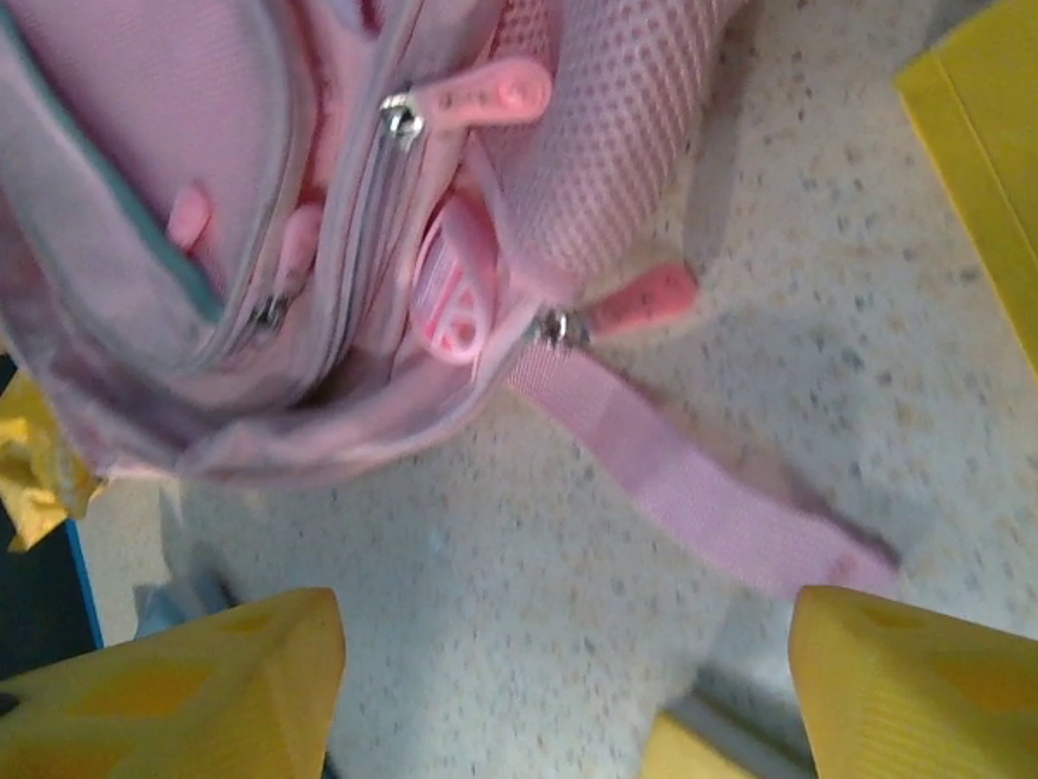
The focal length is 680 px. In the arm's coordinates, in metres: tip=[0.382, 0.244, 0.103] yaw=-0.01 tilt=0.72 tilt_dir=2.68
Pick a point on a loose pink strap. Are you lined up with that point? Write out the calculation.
Loose pink strap: at (691, 477)
Going straight down, the gripper lands at: (795, 465)
Offset right in the picture ~ -0.026 m
Offset up in the picture ~ -0.007 m
Picture right, in the arm's axes = (cos(yaw), sin(yaw)) = (cos(-0.01), sin(-0.01)) = (1.000, -0.010)
Picture up, in the arm's axes = (-sin(yaw), cos(yaw)) = (0.010, 1.000)
Move = offset right * picture right + offset up * picture up = -0.026 * (1.000, -0.010) + (-0.007) * (0.010, 1.000) = (-0.026, -0.007) m
Target = tip + move = (0.382, 0.244) + (-0.026, -0.007) = (0.356, 0.237) m
Distance to move = sqrt((-0.026)**2 + (-0.007)**2) = 0.027 m
Lined up (within 0.02 m)? 0.027 >= 0.02, so no
